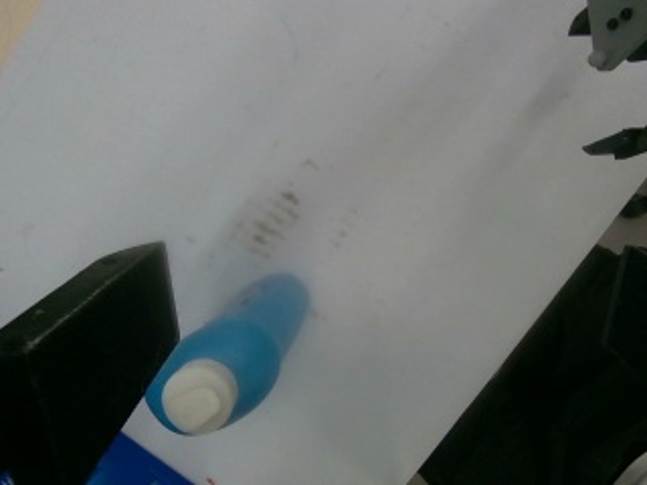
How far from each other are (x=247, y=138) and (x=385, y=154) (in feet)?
0.39

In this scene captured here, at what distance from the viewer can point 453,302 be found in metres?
0.38

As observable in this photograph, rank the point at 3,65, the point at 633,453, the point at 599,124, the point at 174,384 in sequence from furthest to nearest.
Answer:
the point at 633,453 > the point at 3,65 > the point at 599,124 > the point at 174,384

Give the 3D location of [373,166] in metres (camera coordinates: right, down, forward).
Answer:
(0.043, -0.065, 0.375)

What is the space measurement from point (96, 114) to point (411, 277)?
30.6cm

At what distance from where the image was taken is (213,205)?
1.265 ft

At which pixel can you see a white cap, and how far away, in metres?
(199, 397), 0.195 metres

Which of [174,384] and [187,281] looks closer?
[174,384]

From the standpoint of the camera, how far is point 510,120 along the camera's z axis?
36.5cm

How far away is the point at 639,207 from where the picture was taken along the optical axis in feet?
3.29

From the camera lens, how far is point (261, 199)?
383mm

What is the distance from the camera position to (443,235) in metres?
0.38

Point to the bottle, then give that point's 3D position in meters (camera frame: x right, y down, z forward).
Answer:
(243, 350), at (-0.040, 0.054, 0.223)

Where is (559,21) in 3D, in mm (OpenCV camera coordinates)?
(198, -186, 356)

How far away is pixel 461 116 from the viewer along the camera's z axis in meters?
0.37

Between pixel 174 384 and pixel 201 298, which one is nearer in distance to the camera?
pixel 174 384

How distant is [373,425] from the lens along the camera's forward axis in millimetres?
395

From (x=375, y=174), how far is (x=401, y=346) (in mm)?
153

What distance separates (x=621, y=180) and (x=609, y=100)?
0.07 metres
